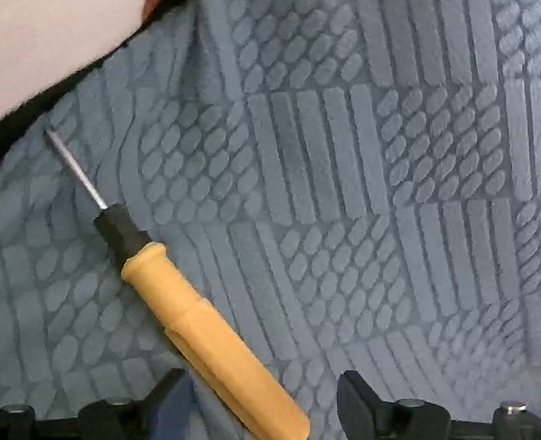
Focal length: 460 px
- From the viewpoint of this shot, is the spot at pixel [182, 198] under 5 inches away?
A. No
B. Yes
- A
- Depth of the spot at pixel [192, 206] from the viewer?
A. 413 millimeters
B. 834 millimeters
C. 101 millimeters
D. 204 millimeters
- D
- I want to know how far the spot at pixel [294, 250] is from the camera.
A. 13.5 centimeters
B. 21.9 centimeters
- B
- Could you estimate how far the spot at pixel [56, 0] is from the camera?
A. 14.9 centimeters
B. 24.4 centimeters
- A
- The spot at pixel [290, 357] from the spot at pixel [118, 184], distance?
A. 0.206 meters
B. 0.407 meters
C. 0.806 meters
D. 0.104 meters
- D
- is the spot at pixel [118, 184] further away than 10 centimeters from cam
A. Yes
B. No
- A
